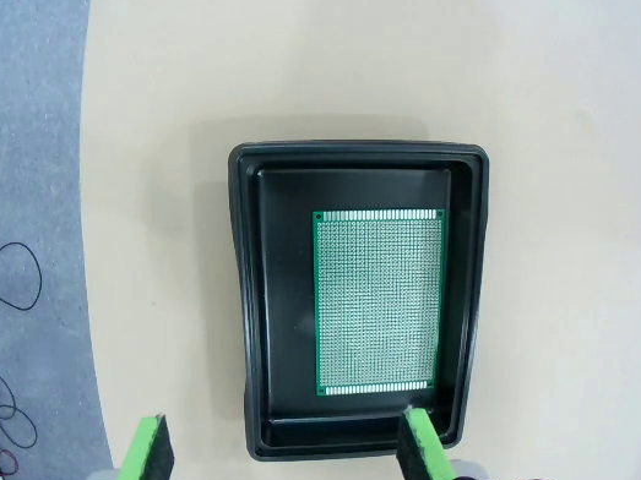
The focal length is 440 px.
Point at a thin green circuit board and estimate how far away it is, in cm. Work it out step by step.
Position in the image: (378, 258)
Opposite edges: (315, 303), (440, 300)
Size in the image = sqrt((440 - 315)^2 + (303 - 300)^2) = 125 px
Actual size ≈ 7.9 cm
Distance from the camera = focal length * actual size / size in the image = 440 * 7.9 / 125 = 27.8 cm
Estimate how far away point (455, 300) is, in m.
0.250
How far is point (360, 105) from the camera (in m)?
0.235
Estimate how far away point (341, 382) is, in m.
0.279
